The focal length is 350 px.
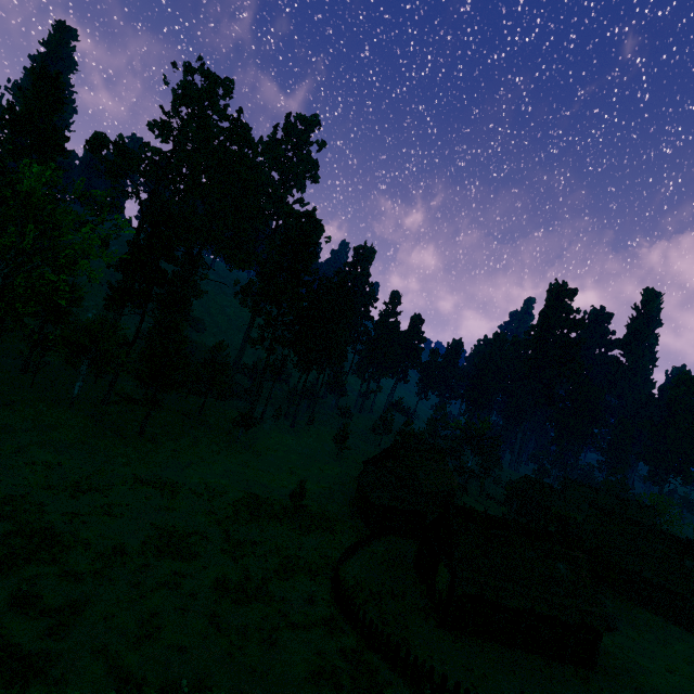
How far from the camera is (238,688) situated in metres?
15.2

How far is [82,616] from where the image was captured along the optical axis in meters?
16.5

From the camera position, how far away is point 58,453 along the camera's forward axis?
31.0m

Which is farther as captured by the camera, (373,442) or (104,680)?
(373,442)

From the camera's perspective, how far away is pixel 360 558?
30141 millimetres

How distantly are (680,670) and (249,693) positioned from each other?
35.9m

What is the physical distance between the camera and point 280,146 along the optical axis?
65438mm

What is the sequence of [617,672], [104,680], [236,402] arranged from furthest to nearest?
[236,402], [617,672], [104,680]

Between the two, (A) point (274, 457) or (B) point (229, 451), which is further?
(A) point (274, 457)

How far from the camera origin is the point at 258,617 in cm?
1952

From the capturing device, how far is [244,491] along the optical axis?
35.7m

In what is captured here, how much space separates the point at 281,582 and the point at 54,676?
12306 mm

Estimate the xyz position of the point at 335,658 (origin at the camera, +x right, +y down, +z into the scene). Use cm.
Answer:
(-56, 1541, 1716)

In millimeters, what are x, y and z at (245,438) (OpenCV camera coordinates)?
(-15020, 13574, 51406)

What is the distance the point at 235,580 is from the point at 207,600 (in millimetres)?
2662

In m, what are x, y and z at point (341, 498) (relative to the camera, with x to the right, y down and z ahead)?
(-0.73, 18.50, 42.44)

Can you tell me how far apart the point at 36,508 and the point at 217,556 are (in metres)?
12.4

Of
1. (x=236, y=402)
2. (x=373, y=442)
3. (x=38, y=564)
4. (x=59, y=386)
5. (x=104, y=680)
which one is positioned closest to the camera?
(x=104, y=680)

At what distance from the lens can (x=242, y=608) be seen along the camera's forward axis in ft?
66.1

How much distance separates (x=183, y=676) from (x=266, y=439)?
3962 cm

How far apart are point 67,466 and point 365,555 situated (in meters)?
27.0

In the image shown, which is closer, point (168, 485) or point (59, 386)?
point (168, 485)

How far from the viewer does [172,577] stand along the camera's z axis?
21156mm
